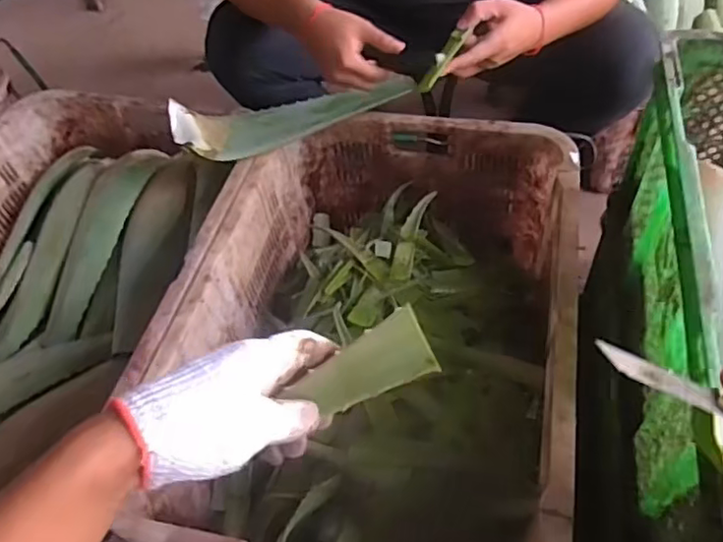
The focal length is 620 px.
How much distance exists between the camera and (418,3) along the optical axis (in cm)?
102.1

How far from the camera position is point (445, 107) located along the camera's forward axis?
1.32 metres

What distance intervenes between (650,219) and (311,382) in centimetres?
50.7

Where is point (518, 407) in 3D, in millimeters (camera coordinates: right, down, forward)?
(198, 172, 777)

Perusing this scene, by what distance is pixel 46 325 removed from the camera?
1018 mm

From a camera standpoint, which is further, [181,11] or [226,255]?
[181,11]

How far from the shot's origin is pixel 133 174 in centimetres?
104.0

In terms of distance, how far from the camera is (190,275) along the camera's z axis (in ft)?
2.68

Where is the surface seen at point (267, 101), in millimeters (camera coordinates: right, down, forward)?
(-161, -290, 1052)

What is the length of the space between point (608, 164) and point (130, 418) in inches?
45.99

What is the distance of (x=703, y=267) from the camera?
1.699 ft

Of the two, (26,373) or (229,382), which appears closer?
(229,382)

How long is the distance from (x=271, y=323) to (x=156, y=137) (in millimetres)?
437

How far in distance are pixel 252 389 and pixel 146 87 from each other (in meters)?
1.53

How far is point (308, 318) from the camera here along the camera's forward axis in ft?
2.91

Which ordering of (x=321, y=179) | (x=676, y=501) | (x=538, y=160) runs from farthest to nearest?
(x=321, y=179)
(x=538, y=160)
(x=676, y=501)

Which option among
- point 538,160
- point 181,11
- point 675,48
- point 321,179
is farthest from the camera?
point 181,11

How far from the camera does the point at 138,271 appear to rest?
3.248 ft

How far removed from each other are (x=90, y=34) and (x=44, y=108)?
91.3 cm

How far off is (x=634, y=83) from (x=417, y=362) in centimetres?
75.1

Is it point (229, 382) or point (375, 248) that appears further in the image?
point (375, 248)

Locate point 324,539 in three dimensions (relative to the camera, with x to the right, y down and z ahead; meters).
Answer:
(-0.045, 0.323, 0.753)

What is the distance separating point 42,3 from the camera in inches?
79.48
